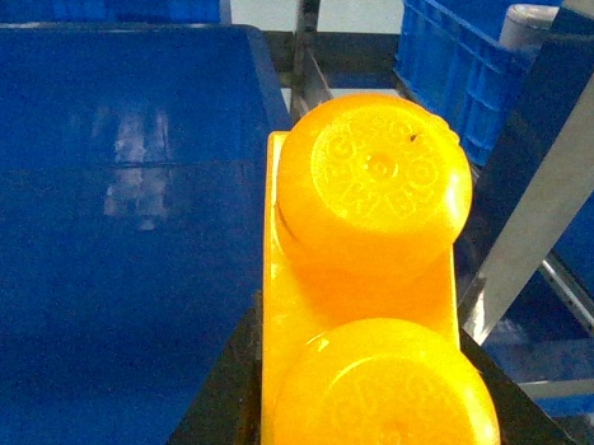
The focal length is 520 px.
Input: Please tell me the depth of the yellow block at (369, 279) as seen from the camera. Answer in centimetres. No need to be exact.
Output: 7 centimetres
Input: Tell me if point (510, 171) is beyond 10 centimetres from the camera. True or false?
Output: true
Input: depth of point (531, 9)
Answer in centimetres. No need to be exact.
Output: 87 centimetres
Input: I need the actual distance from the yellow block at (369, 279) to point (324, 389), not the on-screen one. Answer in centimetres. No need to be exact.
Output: 2 centimetres
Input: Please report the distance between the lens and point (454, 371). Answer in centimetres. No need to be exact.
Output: 6 centimetres
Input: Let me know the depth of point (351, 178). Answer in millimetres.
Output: 64 millimetres
